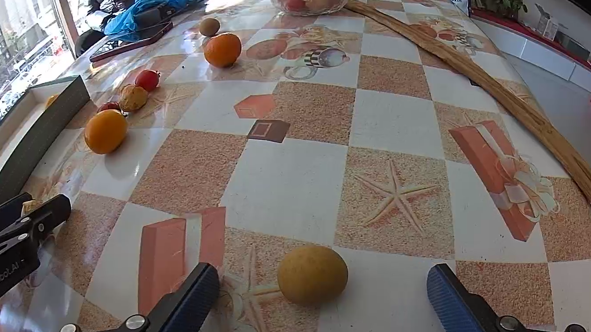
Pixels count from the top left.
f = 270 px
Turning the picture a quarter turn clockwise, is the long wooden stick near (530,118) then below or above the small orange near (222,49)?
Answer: Below
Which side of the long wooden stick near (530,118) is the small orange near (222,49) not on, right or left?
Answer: Right
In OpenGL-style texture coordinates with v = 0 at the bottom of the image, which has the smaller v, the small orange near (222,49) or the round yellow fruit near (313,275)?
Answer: The round yellow fruit
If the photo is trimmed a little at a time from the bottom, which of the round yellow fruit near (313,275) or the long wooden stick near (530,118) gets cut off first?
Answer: The round yellow fruit
